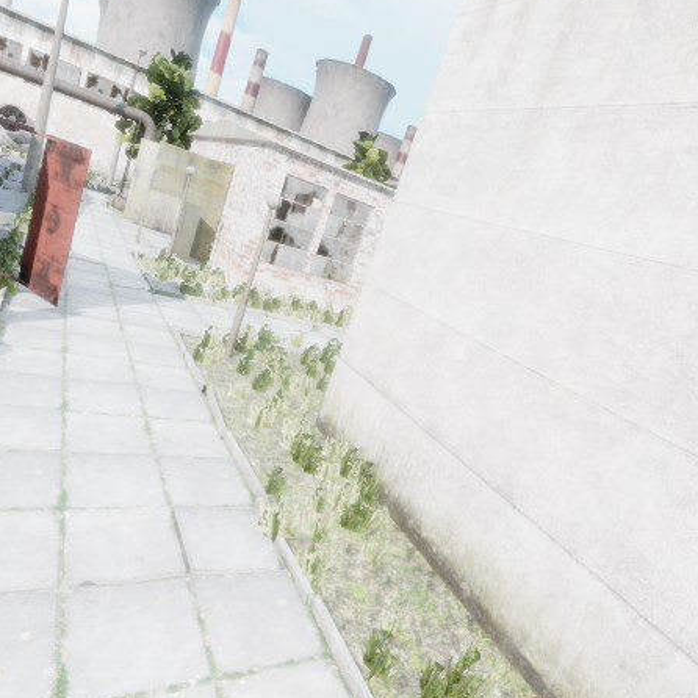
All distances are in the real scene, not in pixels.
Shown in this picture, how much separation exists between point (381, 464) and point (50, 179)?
832 cm

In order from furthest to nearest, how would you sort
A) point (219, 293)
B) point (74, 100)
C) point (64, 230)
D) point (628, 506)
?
point (74, 100)
point (219, 293)
point (64, 230)
point (628, 506)

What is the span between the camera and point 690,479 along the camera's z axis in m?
3.87

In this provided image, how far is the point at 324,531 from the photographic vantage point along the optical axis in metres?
5.76

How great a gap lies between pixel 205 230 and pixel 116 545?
16665 mm

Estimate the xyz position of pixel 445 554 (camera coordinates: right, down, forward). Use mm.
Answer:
(1093, 2328, 5800)

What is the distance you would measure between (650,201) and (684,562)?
2.98 meters

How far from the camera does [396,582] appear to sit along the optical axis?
5.47m

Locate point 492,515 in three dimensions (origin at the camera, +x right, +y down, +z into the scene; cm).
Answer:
(150, 174, 534)

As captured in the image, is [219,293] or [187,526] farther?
[219,293]

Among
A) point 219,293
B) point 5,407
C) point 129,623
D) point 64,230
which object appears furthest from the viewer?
point 219,293

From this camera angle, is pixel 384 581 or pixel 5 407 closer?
pixel 384 581

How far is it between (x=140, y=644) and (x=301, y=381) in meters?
6.22

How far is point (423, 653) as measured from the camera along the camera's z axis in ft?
15.3

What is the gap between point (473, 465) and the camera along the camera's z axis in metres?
5.65

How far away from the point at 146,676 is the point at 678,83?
640cm

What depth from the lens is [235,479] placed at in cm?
628

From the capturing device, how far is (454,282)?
20.8 feet

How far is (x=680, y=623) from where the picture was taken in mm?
3809

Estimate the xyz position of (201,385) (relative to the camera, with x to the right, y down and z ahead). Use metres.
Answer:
(-2.48, 0.60, 8.42)

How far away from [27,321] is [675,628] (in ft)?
32.0

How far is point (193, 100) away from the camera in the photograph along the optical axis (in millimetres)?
29224

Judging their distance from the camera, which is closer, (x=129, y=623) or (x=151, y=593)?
(x=129, y=623)
